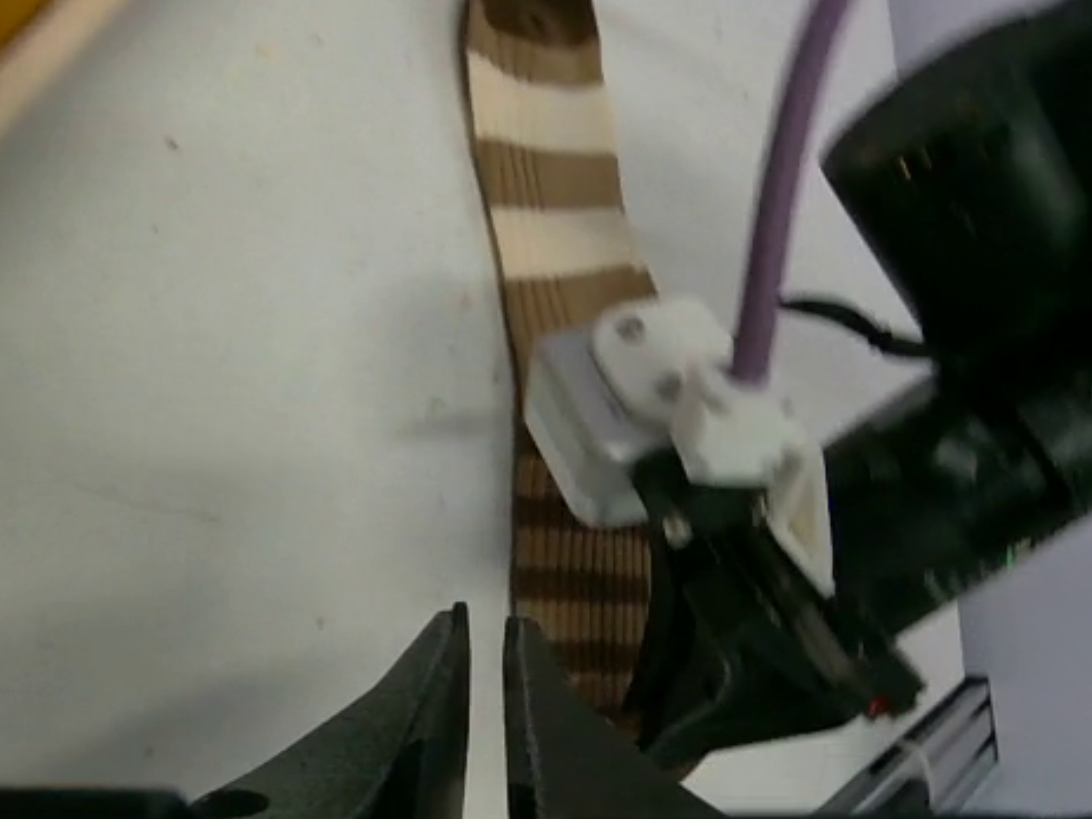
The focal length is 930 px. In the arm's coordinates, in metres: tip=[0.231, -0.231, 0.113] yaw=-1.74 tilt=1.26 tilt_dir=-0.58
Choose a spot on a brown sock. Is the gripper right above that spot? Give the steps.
Brown sock: pixel (538, 105)
Where the gripper would land: (156, 644)
Offset right in the image ≈ 0.117 m
Offset up in the image ≈ 0.194 m
Image right, in the arm's axes = (cos(yaw), sin(yaw)) = (cos(-1.74), sin(-1.74)) = (-0.168, -0.986)
Image up, in the arm's axes = (-sin(yaw), cos(yaw)) = (0.986, -0.168)
Move = offset right × image right + offset up × image up = 0.117 × (-0.168, -0.986) + 0.194 × (0.986, -0.168) = (0.172, -0.148) m
Goal = tip + move = (0.231, -0.231) + (0.172, -0.148) = (0.403, -0.379) m
Length of the move = √(0.172² + (-0.148)²) = 0.227 m
Lined up (within 0.02 m)? 0.227 ≥ 0.02, so no
